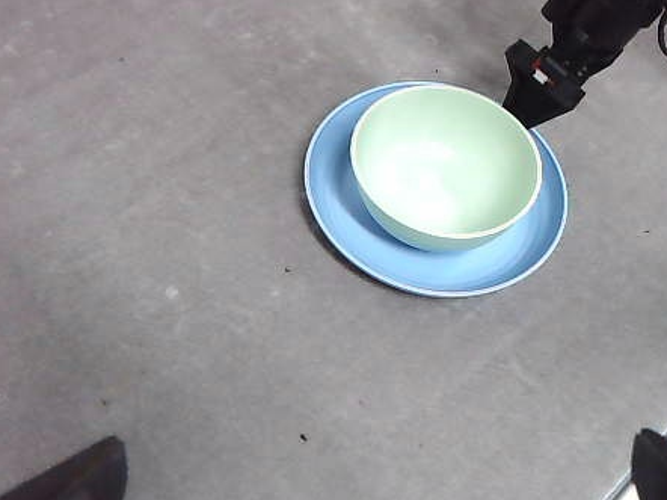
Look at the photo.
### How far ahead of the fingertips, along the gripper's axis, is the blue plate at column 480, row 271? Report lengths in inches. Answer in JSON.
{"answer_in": 14.6}

